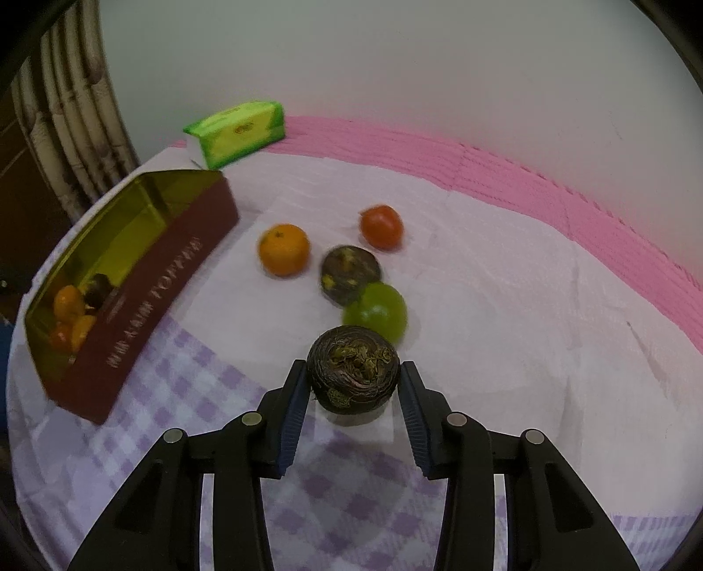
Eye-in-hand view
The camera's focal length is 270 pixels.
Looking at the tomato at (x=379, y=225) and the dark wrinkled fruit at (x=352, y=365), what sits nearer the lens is the dark wrinkled fruit.
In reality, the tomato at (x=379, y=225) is 0.031 m wide.
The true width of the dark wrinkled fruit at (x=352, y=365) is 0.039 m.
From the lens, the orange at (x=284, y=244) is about 0.176 m away.
